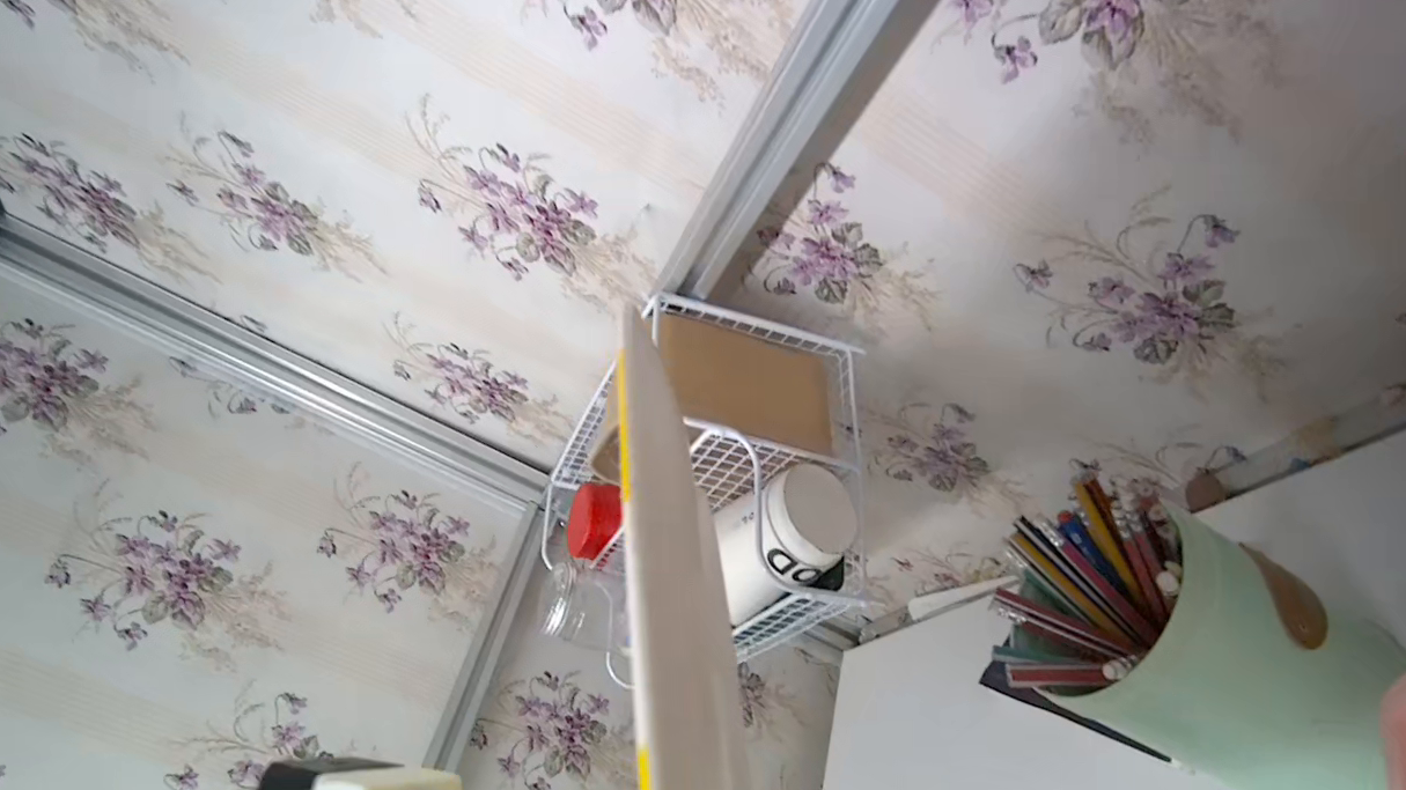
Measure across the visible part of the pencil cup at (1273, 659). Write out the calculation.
Actual size: about 9.5 cm
Endpoints: (1209, 773), (1312, 591)
Size in pixels = sqrt((1312 - 1209)^2 + (773 - 591)^2) = 209 px
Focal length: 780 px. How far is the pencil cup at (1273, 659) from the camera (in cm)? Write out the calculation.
Depth = focal length * actual size / size in pixels = 780 * 9.5 / 209 = 35.5 cm
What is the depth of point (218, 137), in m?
0.575
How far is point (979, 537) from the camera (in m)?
0.721
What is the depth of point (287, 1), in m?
0.475
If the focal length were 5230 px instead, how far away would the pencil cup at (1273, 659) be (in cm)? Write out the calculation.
Depth = focal length * actual size / size in pixels = 5230 * 9.5 / 209 = 237.7 cm
